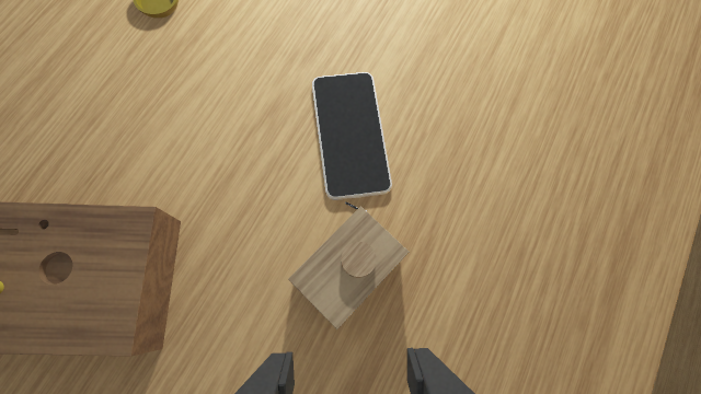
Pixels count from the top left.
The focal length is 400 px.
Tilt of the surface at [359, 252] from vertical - 90°
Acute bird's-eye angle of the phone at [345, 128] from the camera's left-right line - 82°
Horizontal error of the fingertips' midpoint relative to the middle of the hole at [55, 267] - 9 inches
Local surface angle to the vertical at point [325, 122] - 90°
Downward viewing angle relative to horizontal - 74°
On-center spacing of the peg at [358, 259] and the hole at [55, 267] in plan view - 10 inches
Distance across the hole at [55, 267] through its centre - 1 inch
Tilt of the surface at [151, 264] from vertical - 1°
